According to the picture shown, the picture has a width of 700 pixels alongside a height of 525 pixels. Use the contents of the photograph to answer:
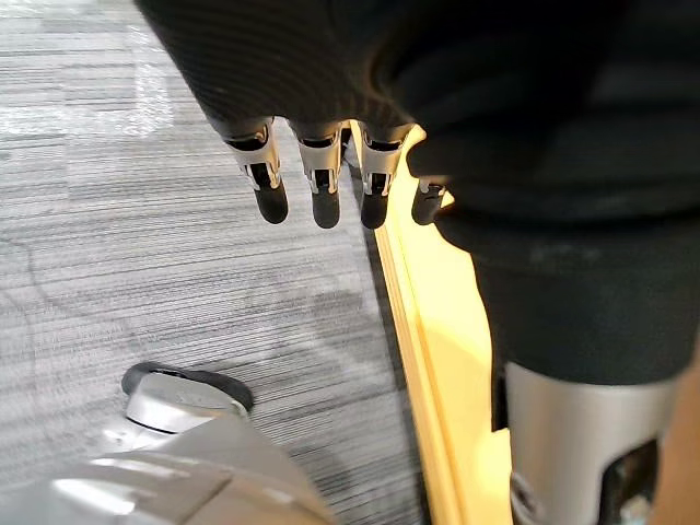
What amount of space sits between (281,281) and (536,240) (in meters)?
0.583

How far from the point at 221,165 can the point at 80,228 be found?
0.250 m

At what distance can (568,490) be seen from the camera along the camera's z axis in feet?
0.188

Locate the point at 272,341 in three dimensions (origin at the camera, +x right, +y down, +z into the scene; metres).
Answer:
(-0.151, 0.120, 0.576)

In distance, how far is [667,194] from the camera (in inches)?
1.65

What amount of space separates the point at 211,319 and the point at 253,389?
0.447 feet

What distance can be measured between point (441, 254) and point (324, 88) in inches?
16.07

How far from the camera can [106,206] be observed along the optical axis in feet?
1.842

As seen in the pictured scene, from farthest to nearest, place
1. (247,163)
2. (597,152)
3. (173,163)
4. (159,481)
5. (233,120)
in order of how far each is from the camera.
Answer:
1. (173,163)
2. (159,481)
3. (247,163)
4. (233,120)
5. (597,152)

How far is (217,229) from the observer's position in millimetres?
603

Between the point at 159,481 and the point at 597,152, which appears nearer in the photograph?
the point at 597,152

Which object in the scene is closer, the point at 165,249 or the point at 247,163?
the point at 247,163

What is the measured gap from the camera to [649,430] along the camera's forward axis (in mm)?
51

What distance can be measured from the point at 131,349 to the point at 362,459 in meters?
0.414

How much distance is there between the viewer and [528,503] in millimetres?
62

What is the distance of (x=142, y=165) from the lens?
0.600 m

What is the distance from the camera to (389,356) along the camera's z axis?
0.626 metres

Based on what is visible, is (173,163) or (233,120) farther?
(173,163)

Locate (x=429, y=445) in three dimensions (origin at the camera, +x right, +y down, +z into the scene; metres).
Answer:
(0.082, 0.205, 0.395)

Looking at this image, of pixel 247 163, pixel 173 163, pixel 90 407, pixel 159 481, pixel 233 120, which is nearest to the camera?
pixel 233 120

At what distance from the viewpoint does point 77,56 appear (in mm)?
623

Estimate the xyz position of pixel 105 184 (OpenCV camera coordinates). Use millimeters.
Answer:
(-435, -151, 569)

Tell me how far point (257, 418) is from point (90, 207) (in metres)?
0.447
